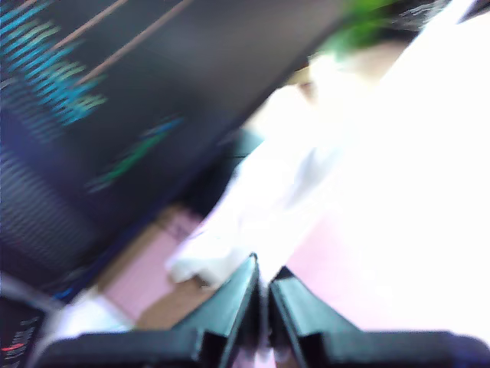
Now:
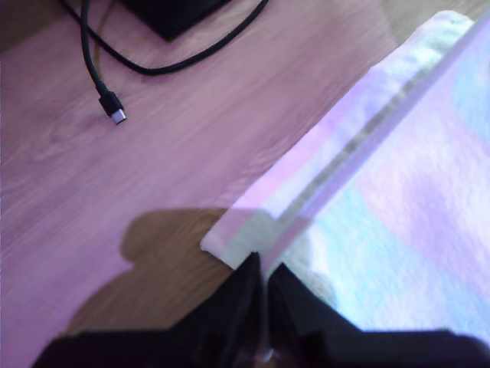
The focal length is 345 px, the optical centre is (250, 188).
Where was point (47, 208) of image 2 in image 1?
hidden
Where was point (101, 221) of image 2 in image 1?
hidden
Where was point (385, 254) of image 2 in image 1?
hidden
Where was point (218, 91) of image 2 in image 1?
hidden
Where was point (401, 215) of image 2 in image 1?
hidden
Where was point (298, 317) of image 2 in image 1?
on the gripper
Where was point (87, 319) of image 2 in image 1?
out of view
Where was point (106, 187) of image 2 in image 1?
hidden
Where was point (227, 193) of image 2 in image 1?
hidden
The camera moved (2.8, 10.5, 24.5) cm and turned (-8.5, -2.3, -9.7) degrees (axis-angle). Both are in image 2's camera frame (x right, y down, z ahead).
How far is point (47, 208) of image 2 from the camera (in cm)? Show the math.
Same point in image 1: hidden, so can't triangulate
Depth ≈ 21.7 cm
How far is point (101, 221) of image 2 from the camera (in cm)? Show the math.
Same point in image 1: hidden, so can't triangulate
Depth ≈ 20.9 cm
